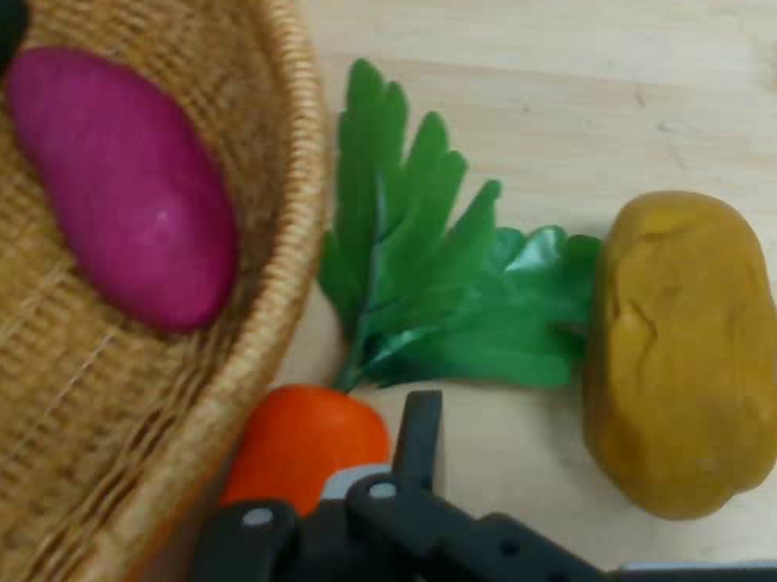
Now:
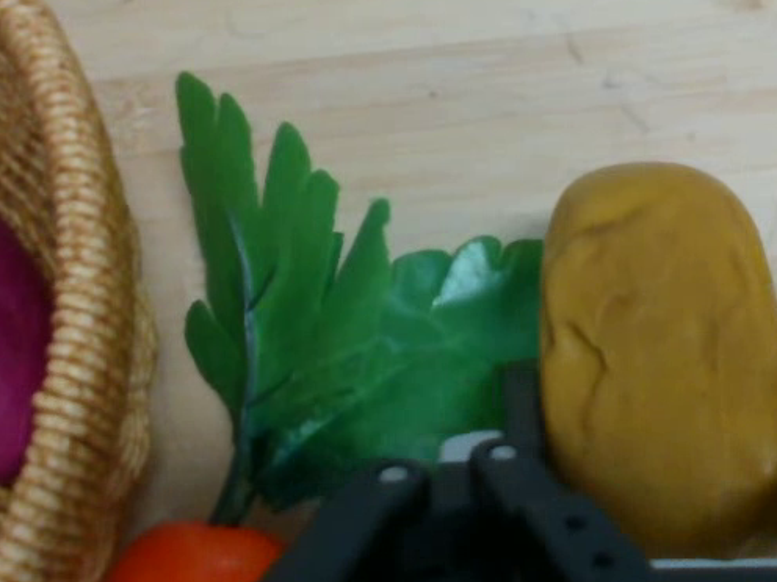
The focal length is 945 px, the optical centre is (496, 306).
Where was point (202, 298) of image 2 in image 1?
[331, 229]
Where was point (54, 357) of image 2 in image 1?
[283, 244]
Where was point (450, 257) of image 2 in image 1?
[525, 236]
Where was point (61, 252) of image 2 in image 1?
[294, 174]
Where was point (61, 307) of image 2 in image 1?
[291, 211]
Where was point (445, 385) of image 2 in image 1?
[509, 326]
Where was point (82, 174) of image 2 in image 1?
[314, 122]
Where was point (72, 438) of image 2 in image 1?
[289, 299]
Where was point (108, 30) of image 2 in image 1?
hidden
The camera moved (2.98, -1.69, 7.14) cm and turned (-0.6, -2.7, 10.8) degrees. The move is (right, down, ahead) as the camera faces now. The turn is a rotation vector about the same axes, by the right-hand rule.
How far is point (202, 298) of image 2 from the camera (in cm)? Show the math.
Match in image 1: (331, 229)
Lens distortion: small
With the camera's turn undone = (331, 229) rotated by (0.6, 2.7, -10.8) degrees = (364, 248)
Parallax in x = 364 - 202 = 162 px
Pixels from centre = 364 - 496 = -132 px
Depth = (focal length · move right - pixels from centre · move ahead) / parallax = (945 · 2.98 - (-132) · 7.14) / 162 = (2816.1 - (-942.48)) / 162 = 3758.58 / 162 = 23.2 cm
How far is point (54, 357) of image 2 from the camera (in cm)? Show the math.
Match in image 1: (283, 244)
Lens distortion: small
With the camera's turn undone = (283, 244) rotated by (0.6, 2.7, -10.8) degrees = (320, 271)
Parallax in x = 320 - 54 = 266 px
Pixels from centre = 320 - 496 = -176 px
Depth = (focal length · move right - pixels from centre · move ahead) / parallax = (945 · 2.98 - (-176) · 7.14) / 266 = (2816.1 - (-1256.64)) / 266 = 4072.74 / 266 = 15.3 cm
